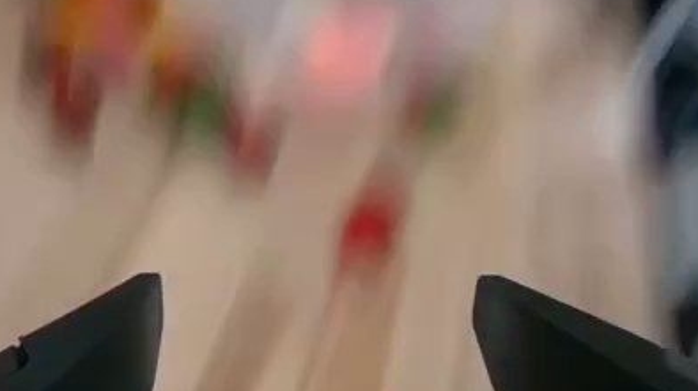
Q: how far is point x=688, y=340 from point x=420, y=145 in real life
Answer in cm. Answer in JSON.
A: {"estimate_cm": 20.9}
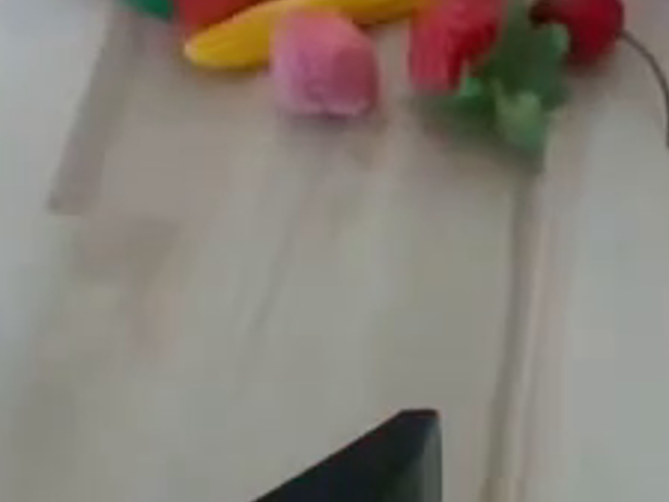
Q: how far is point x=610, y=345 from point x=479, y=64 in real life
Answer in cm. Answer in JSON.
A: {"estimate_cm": 7.2}
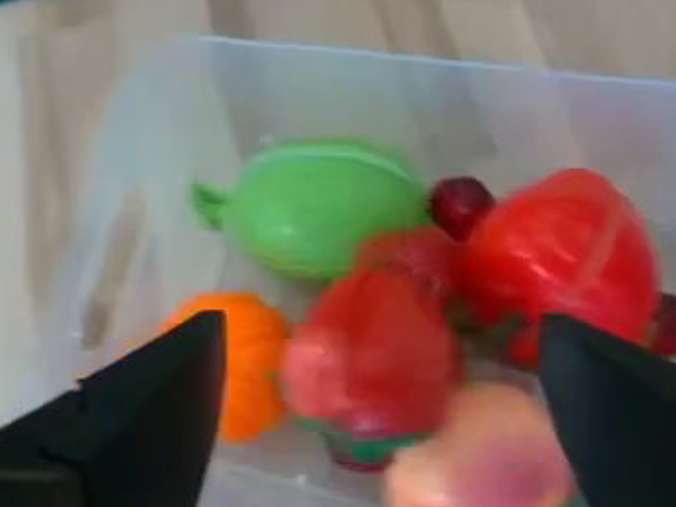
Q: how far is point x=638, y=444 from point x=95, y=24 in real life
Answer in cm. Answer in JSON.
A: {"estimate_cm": 30.1}
